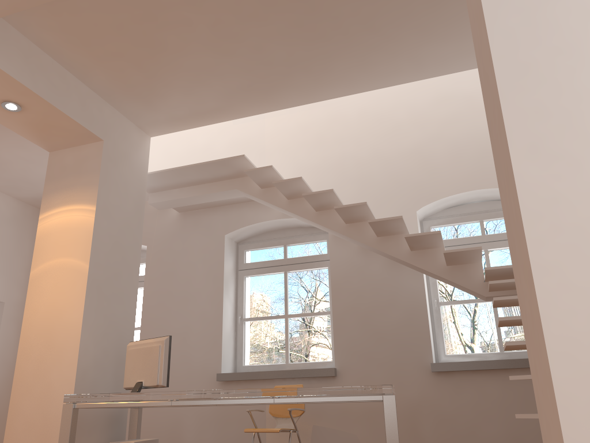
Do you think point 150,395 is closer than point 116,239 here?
Yes

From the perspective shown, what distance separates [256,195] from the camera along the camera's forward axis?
5.47 meters

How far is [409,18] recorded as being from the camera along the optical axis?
12.8 ft

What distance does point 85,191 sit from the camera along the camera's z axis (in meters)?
4.60

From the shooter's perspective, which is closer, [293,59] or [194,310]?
[293,59]

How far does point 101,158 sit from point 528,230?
13.6ft

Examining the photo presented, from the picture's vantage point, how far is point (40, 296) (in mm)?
4385

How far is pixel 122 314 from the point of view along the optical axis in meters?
4.65

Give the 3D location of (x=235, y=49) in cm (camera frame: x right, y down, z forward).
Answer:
(-49, -140, 418)

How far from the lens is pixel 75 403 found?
353 cm

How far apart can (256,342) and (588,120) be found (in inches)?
276

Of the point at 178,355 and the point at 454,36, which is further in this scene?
the point at 178,355

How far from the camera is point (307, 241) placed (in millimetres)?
6196

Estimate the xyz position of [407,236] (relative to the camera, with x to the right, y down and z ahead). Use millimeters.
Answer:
(948, 124, 4322)

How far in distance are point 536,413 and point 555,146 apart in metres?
4.02

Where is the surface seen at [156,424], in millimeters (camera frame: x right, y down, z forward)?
(-1555, 2272, 5732)

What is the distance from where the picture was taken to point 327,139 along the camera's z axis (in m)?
6.18

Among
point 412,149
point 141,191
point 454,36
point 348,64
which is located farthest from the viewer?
point 412,149

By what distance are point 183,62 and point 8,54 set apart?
1.30 m

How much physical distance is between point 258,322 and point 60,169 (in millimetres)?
4124

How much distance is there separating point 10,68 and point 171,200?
2.34 m

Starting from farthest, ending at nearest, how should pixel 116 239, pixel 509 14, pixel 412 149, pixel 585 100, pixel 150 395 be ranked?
pixel 412 149 > pixel 116 239 > pixel 150 395 > pixel 509 14 > pixel 585 100

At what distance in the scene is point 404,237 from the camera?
15.7 feet
